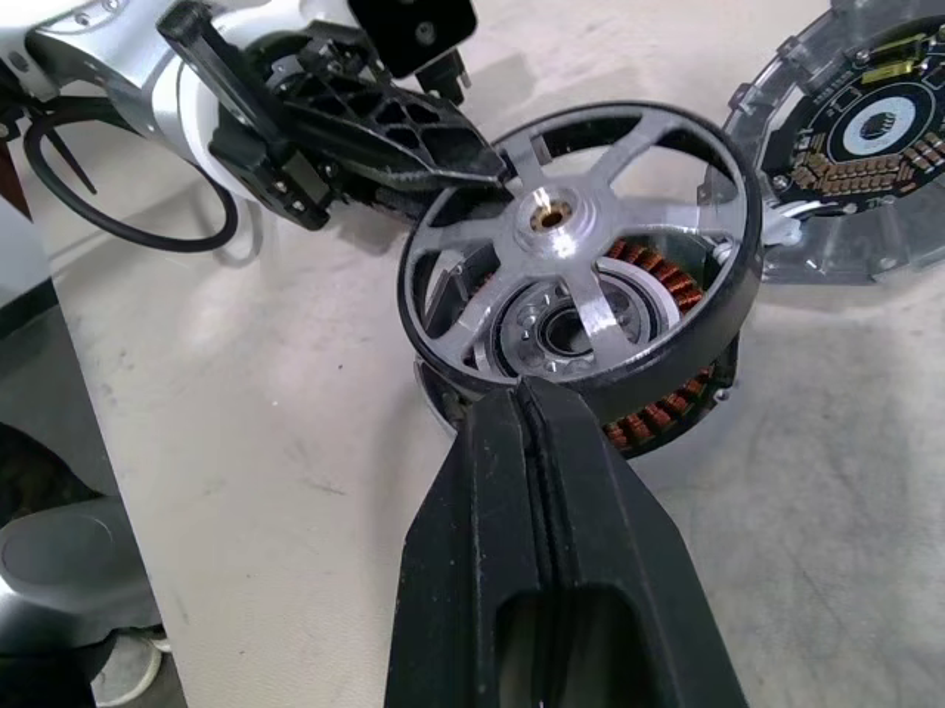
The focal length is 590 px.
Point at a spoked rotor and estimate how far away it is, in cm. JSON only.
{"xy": [572, 280], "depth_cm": 12.7}
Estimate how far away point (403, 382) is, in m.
0.196
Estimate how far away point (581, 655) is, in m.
0.060
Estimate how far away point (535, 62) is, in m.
0.266
